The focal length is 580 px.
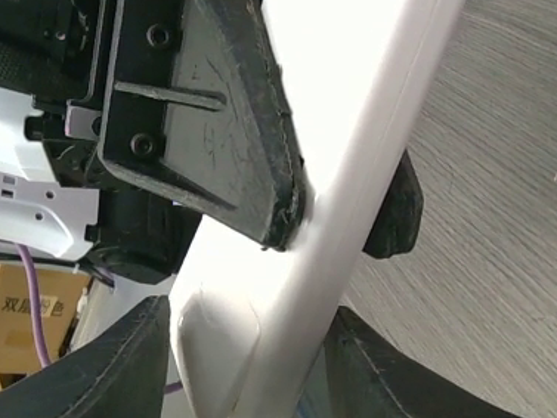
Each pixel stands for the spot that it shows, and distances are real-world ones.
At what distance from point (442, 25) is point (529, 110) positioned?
241mm

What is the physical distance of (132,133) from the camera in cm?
15.9

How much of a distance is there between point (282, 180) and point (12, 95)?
0.750 feet

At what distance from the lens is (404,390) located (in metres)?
0.086

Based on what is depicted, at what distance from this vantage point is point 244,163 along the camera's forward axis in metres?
0.114

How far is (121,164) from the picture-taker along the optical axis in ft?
0.511

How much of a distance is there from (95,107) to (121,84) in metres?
0.019

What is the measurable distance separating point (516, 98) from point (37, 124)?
0.819 ft

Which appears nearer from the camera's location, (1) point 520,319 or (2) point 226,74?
(2) point 226,74

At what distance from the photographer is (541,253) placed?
28.8cm

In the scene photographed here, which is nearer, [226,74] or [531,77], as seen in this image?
[226,74]

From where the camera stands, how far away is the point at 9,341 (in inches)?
35.71

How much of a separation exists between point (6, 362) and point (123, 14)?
3.038 feet

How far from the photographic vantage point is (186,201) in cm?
13.3

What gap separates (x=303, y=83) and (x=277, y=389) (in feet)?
0.205

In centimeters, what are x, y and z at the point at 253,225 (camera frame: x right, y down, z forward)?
(-0.5, 0.3, 10.9)

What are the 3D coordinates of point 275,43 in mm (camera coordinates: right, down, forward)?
(-1, -35, 123)

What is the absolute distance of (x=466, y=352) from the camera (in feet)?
1.028

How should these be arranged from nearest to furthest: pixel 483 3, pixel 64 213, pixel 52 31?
1. pixel 52 31
2. pixel 483 3
3. pixel 64 213

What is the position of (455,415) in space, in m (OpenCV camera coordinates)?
(0.023, 0.027, 0.074)

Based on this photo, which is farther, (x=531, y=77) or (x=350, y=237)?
(x=531, y=77)

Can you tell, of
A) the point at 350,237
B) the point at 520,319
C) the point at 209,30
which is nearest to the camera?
the point at 350,237

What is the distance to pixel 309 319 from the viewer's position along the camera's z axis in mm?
114
